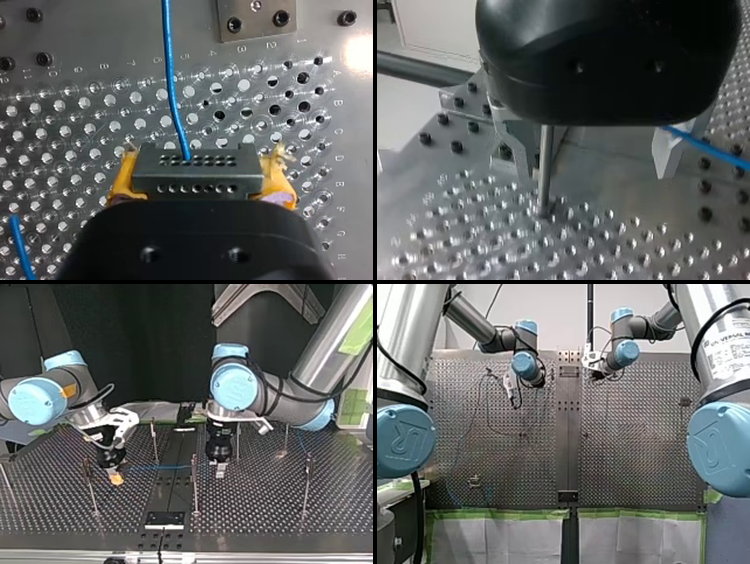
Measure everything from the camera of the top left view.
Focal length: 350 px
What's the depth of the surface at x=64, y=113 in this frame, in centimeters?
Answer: 27.2 cm.
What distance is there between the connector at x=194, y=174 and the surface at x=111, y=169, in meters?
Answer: 0.177 m.
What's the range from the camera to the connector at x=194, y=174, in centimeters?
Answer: 11.3 cm.
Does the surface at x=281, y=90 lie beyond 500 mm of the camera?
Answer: No.
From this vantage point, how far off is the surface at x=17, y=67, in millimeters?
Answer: 268 mm.
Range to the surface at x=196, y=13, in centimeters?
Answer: 24.1 cm.
